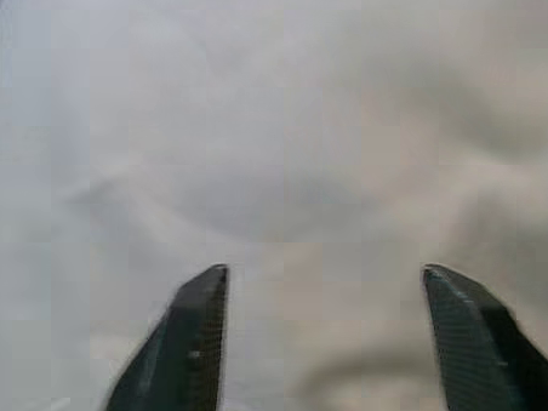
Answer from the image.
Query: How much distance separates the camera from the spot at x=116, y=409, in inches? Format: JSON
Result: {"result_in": 2.8}
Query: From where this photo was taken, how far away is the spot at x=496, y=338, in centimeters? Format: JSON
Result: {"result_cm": 7.9}
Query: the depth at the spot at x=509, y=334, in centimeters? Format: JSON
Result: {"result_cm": 8.0}
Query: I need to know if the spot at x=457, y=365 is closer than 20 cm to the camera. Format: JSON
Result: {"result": true}
